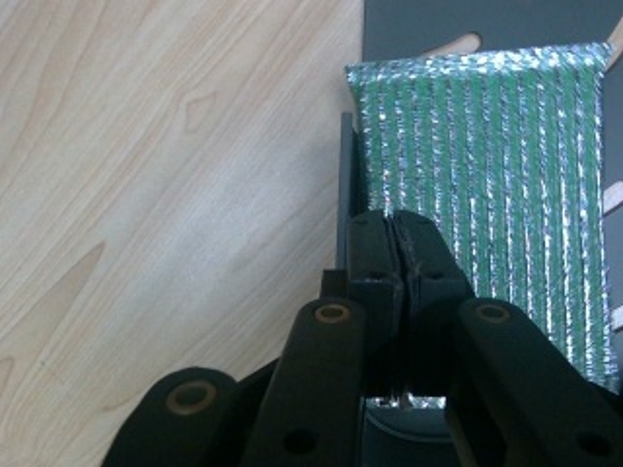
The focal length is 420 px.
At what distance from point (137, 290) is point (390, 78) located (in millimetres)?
141

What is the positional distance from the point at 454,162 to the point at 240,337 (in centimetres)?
11.4

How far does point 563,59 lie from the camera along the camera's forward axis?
11.7 cm

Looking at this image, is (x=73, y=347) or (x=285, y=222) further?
(x=73, y=347)

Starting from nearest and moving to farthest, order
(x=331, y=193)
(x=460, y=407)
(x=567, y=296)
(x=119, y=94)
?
(x=460, y=407) → (x=567, y=296) → (x=331, y=193) → (x=119, y=94)

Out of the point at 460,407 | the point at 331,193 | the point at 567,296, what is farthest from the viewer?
the point at 331,193

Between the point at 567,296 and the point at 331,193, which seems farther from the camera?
the point at 331,193

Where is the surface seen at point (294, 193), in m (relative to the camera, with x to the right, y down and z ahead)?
(-0.006, -0.017, 0.178)

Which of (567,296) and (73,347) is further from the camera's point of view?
(73,347)

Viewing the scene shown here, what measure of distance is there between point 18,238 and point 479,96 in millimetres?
210

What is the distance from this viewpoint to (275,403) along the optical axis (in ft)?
0.18

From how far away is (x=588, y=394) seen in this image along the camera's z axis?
51 millimetres

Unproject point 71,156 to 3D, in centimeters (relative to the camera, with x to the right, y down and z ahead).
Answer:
(-10.9, -3.5, 20.2)

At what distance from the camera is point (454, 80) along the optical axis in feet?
0.42

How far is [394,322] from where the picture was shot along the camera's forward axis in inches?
3.12

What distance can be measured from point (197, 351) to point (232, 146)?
9.0 cm

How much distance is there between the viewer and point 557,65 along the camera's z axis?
0.12 metres

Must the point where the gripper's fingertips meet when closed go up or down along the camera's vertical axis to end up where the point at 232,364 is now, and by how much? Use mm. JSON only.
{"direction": "down", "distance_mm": 49}

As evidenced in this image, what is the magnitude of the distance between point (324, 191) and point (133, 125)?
9.2 cm

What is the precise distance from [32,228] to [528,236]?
212 millimetres

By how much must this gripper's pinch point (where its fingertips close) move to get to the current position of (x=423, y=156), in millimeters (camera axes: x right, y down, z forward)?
(16, -32, 18)

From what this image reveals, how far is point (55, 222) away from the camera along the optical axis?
0.669 feet

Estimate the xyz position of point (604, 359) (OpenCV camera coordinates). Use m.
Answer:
(0.083, 0.036, 0.112)

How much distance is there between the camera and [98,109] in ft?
0.65

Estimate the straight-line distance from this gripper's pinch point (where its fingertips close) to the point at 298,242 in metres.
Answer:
0.07

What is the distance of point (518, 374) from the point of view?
56 mm

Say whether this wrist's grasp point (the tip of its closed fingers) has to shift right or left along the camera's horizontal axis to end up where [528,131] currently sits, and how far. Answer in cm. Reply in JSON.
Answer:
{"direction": "right", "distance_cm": 4.6}
